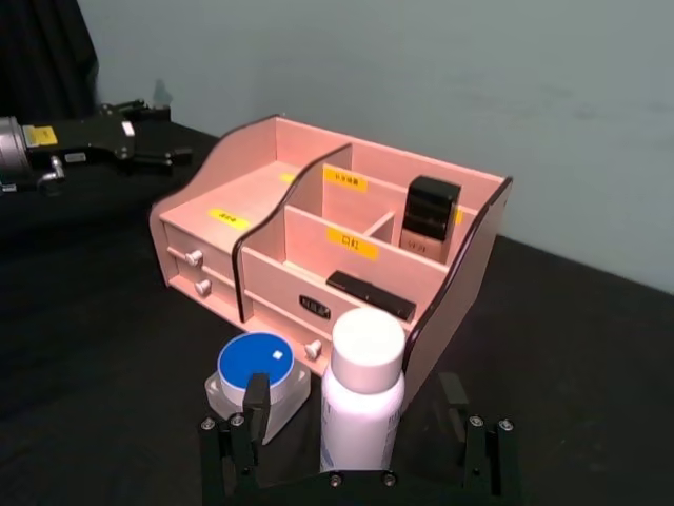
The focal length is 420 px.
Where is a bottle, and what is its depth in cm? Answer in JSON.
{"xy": [363, 380], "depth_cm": 19.2}
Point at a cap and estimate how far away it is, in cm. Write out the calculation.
Location: (369, 337)
Opposite edges: (366, 393), (369, 308)
Size in the image = sqrt((369 - 366)^2 + (393 - 308)^2) = 85 px
Actual size ≈ 4.1 cm
Distance = focal length * actual size / size in the image = 420 * 4.1 / 85 = 20.3 cm
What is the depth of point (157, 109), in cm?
47.2
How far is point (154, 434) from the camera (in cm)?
30.1
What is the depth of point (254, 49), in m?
0.660
